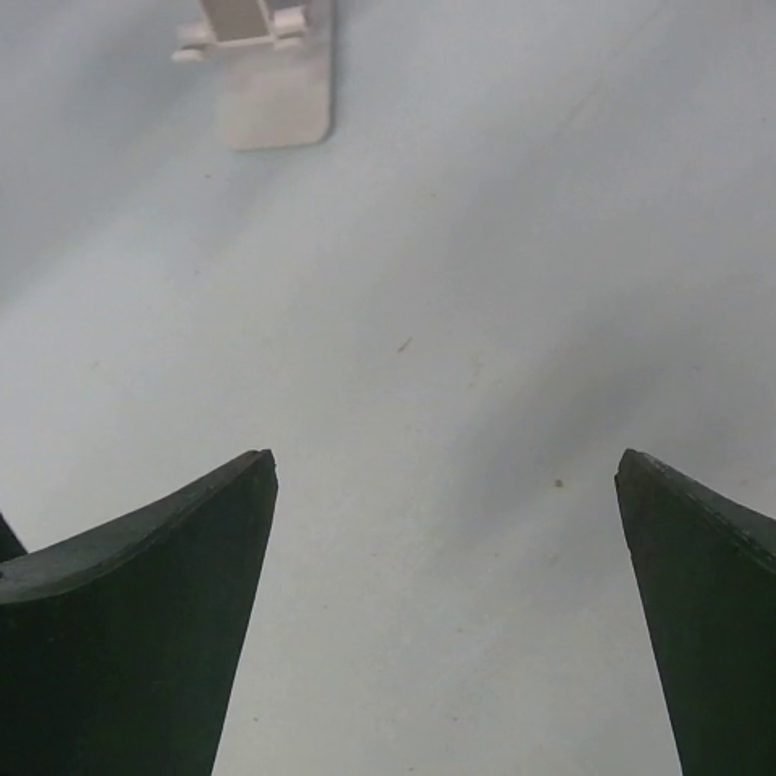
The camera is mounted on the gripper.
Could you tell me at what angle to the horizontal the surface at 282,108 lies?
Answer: Approximately 1°
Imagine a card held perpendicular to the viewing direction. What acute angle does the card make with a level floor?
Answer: Approximately 16°
